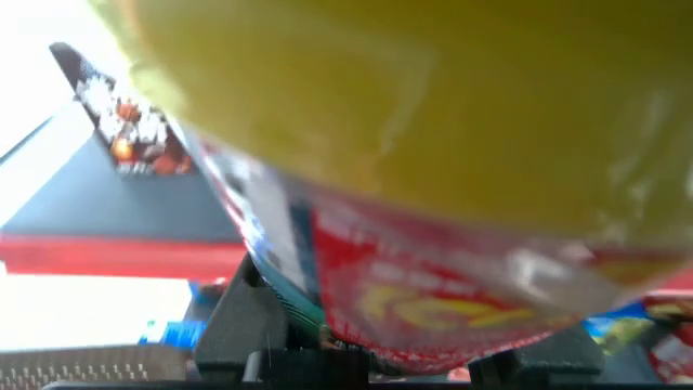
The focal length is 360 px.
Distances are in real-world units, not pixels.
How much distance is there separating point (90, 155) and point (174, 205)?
0.148 m

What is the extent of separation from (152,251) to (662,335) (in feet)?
2.658

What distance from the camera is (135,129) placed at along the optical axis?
348 millimetres

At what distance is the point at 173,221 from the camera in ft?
1.115

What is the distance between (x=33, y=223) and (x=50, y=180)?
2.57 inches

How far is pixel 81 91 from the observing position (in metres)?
0.320

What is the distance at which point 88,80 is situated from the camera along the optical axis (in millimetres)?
313

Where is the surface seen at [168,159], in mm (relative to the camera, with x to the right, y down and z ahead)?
(-189, -42, 373)

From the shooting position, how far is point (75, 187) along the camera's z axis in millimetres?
371

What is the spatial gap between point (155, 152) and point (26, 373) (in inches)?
8.65

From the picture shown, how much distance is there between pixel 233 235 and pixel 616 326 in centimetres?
63.3

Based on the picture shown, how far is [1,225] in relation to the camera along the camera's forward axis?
1.090 feet

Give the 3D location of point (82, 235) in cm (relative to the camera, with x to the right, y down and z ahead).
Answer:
(-24.6, 3.4, 32.6)

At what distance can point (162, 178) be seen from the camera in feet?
1.267

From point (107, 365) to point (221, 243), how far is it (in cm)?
13.7

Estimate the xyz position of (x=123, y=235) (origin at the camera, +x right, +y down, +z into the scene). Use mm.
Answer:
(-207, 34, 327)

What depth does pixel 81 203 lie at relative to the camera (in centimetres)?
35.6

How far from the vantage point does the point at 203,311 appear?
26.69 inches
